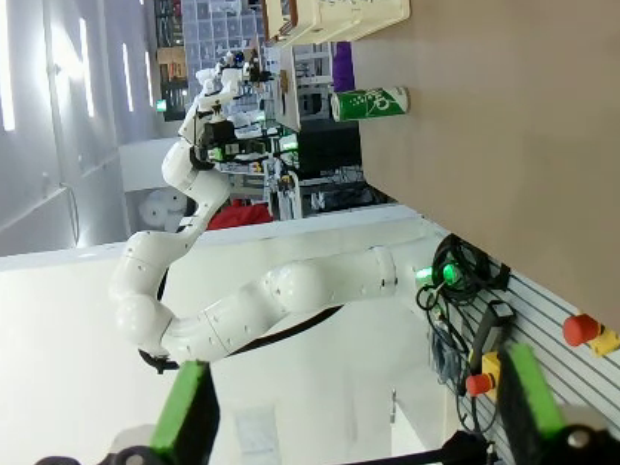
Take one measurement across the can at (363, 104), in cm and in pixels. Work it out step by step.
Physical size ≈ 13.9 cm
Edge pixels: (331, 108), (407, 99)
Apparent size = √((407 - 331)² + (108 - 99)²) = 77 px
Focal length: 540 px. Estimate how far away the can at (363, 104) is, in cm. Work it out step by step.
Distance = focal length · physical size / apparent size = 540 · 13.9 / 77 = 97.5 cm
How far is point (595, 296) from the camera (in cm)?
49.4
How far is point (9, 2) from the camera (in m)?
3.04
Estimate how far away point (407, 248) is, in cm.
115.9
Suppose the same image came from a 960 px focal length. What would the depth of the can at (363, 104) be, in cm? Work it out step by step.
Distance = focal length · physical size / apparent size = 960 · 13.9 / 77 = 173.3 cm
